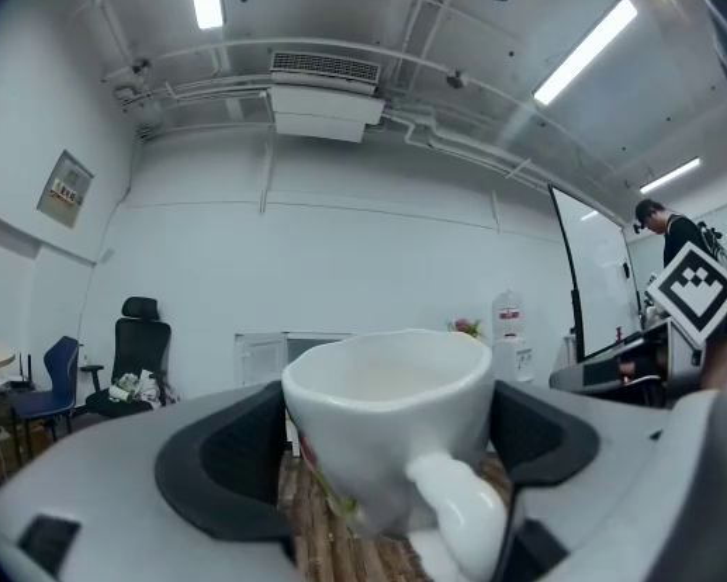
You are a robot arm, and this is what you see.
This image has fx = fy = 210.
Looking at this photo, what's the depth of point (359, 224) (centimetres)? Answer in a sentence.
From the lens, point (359, 224) is about 203.3 cm away.
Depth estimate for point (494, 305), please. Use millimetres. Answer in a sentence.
The camera is separated from point (494, 305) by 2048 mm.
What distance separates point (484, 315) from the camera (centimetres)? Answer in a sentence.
From where the picture was taken, point (484, 315) is about 204.7 cm away.
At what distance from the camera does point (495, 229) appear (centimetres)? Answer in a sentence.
The estimated depth of point (495, 229) from the camera is 228.1 cm.
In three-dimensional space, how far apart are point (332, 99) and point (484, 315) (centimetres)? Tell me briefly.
Straight-line distance, point (332, 99) to point (484, 315): 262.0 cm.
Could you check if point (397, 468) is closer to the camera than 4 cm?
No
